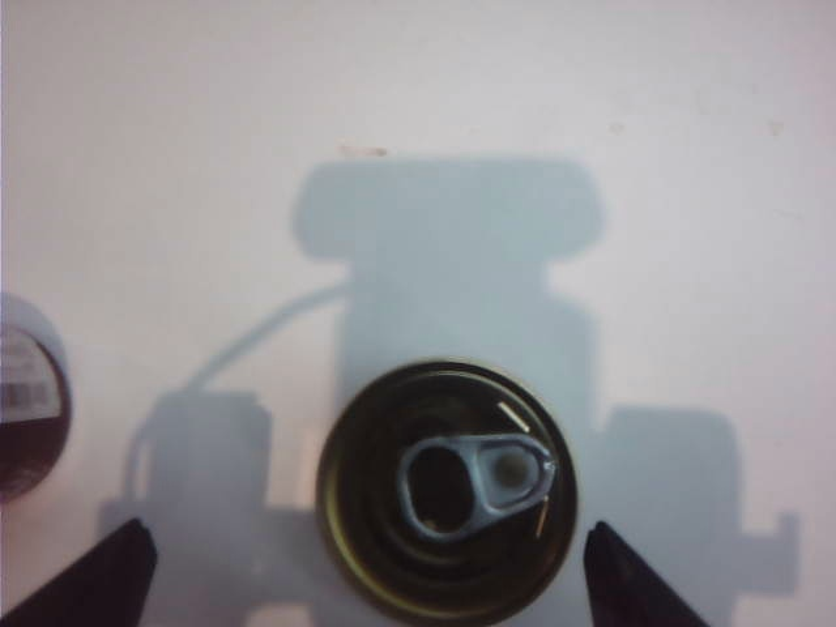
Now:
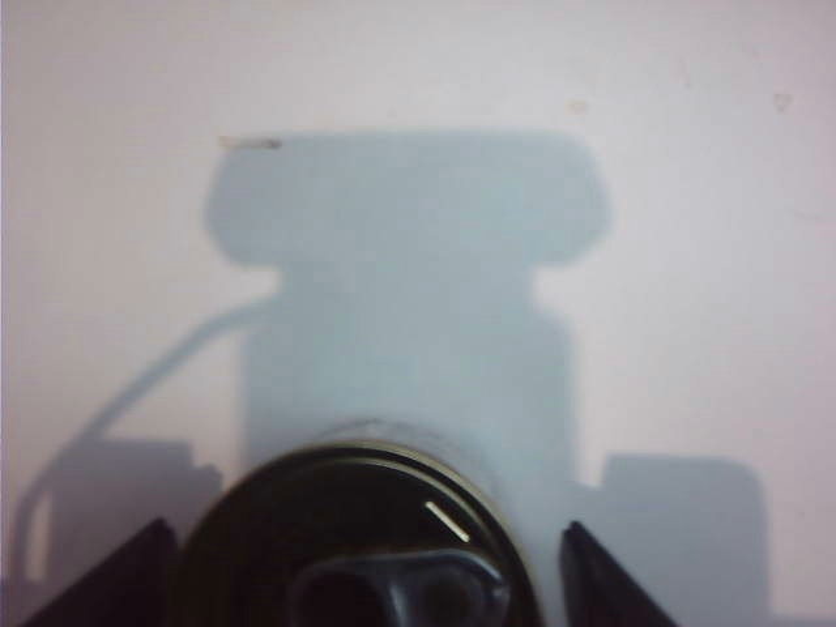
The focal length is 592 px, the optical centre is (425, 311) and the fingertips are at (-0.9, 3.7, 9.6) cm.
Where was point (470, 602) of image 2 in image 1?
[528, 471]
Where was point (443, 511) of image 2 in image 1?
[511, 409]
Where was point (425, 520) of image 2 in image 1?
[497, 416]
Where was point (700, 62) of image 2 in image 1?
[713, 92]
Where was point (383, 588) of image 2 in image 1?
[469, 458]
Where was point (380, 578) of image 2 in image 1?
[467, 451]
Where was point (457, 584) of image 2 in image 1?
[519, 459]
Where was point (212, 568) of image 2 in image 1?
[347, 447]
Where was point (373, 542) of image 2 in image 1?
[459, 430]
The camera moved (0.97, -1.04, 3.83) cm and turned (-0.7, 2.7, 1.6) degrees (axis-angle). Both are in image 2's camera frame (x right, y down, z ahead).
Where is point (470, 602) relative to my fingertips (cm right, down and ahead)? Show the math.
Match in image 1: (528, 471)
Lens distortion: small
Corrected for the turn = (528, 471) rotated by (0.7, -2.7, -1.6) degrees = (503, 460)
Parallax in y = 460 - 602 = -142 px
Pixels from centre = 460 - 311 = 149 px
Depth = (focal length × move down - pixels from centre × move ahead) / parallax = (592 × (-1.04) - 149 × 3.83) / (-142) = (-615.68 - 570.67) / (-142) = -1186.35 / (-142) = 8.4 cm
Right of the camera = (x - centre x) × depth / focal length = (470 - 425) × 8.4 / 592 = 0.6 cm
Down from the camera = (y - centre y) × depth / focal length = (602 - 311) × 8.4 / 592 = 4.1 cm
From the fingertips = (right, down, depth) - fingertips = (0.6, 4.1, 8.4) - (-0.9, 3.7, 9.6) = (1.5, 0.4, -1.2) cm
Between the fingers? yes
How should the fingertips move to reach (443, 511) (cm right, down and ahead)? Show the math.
Match in image 1: (511, 409)
Lens distortion: small
Corrected for the turn = (511, 409) rotated by (0.7, -2.7, -1.6) degrees = (485, 399)
Parallax in y = 399 - 511 = -112 px
Pixels from centre = 399 - 311 = 88 px
Depth = (focal length × move down - pixels from centre × move ahead) / parallax = (592 × (-1.04) - 88 × 3.83) / (-112) = (-615.68 - 337.04) / (-112) = -952.72 / (-112) = 8.5 cm
Right of the camera = (x - centre x) × depth / focal length = (443 - 425) × 8.5 / 592 = 0.3 cm
Down from the camera = (y - centre y) × depth / focal length = (511 - 311) × 8.5 / 592 = 2.9 cm
From the fingertips = (right, down, depth) - fingertips = (0.3, 2.9, 8.5) - (-0.9, 3.7, 9.6) = (1.2, -0.8, -1.1) cm
Between the fingers? maybe
